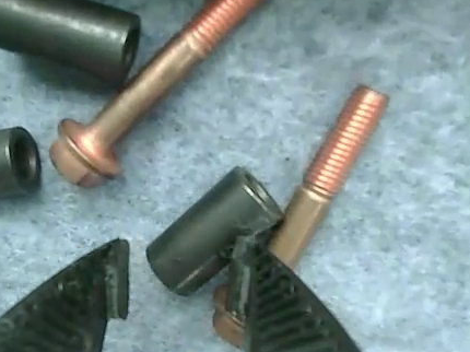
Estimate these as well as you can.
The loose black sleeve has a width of 0.016 m.
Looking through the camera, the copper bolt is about 0.123 m away.
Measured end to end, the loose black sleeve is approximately 0.036 m.
